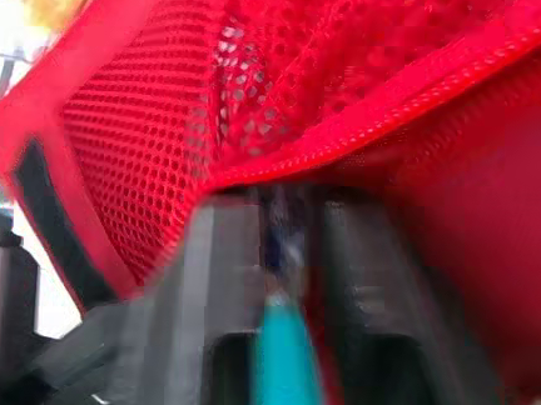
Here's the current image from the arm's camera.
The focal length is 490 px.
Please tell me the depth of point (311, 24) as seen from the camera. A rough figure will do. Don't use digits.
four inches
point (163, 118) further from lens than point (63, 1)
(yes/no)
no
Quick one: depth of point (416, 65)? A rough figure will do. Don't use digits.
three inches
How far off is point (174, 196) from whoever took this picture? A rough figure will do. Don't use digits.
five inches
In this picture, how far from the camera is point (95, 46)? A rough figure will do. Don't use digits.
six inches
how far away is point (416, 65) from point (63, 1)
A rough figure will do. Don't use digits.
fifteen inches
